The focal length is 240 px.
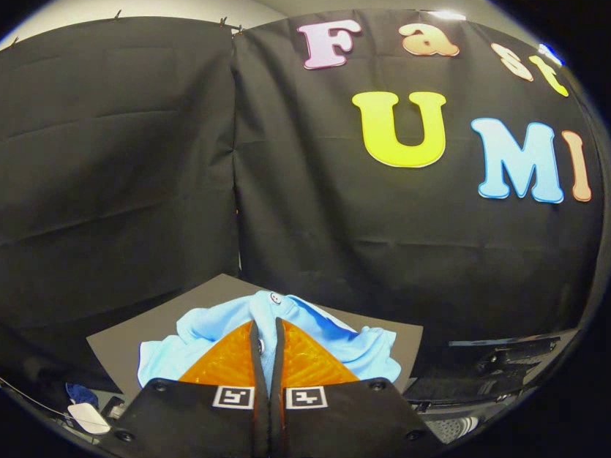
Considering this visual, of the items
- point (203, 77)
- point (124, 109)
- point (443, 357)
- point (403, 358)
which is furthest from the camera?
point (443, 357)

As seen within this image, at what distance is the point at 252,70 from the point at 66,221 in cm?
95.0

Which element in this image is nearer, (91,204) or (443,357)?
(91,204)

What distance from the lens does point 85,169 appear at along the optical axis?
1.492 feet

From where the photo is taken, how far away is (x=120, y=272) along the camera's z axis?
60.6cm

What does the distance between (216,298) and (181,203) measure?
0.51 m

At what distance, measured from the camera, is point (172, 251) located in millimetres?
749

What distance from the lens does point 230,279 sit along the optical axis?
467 mm

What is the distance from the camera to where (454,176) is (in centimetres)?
66.8

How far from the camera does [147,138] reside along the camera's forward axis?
59.7 cm

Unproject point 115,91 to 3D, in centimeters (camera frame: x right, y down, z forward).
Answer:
(-57.5, -50.7, 44.6)

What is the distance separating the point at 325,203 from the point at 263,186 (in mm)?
252

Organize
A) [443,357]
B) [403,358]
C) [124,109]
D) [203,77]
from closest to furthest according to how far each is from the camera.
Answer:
[403,358]
[124,109]
[203,77]
[443,357]

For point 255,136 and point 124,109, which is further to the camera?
point 255,136

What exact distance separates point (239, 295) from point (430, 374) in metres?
1.10

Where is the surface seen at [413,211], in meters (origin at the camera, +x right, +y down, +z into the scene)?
(0.373, -0.068, 0.761)

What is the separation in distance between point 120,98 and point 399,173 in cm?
97.1

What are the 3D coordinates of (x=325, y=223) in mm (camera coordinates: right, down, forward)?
(79, -24, 907)

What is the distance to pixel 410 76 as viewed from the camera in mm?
635

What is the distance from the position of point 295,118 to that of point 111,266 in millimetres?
891

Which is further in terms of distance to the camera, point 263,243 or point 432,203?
point 263,243

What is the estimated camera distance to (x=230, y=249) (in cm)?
95.2

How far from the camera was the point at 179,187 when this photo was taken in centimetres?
73.3
